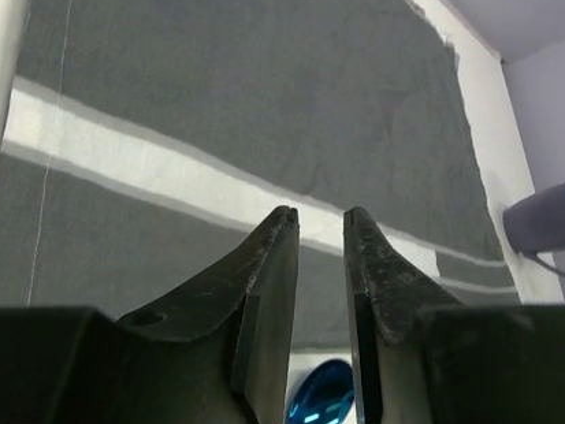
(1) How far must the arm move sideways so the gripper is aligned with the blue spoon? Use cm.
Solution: Left by 0.6 cm
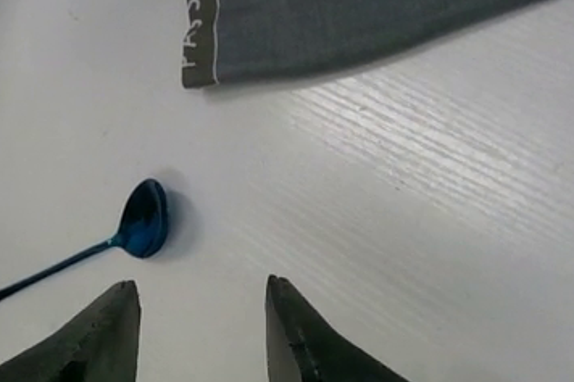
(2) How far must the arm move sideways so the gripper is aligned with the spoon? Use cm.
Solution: Left by 3.6 cm
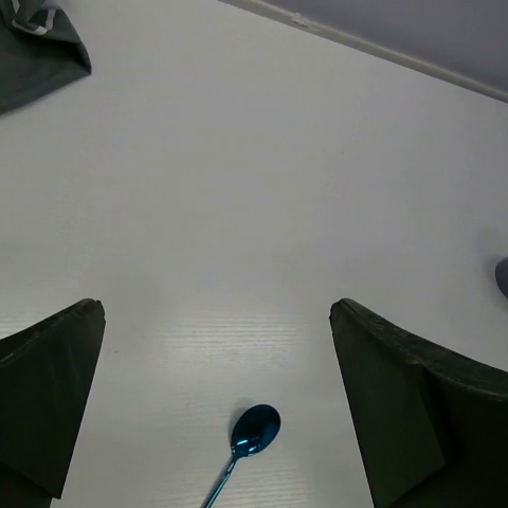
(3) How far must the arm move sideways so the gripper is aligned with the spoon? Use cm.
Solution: Right by 2.6 cm
